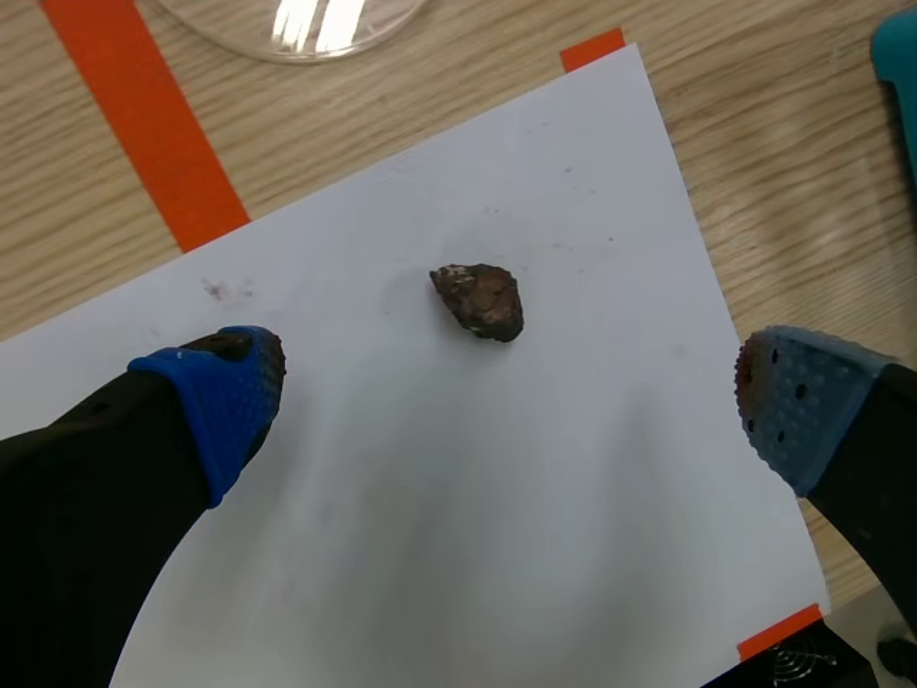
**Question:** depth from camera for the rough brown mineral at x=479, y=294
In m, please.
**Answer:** 0.145

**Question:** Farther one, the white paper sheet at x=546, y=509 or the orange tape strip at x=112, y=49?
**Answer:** white paper sheet

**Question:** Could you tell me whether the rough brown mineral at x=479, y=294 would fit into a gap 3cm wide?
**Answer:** yes

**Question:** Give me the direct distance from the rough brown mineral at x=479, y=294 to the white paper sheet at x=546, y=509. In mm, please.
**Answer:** 78

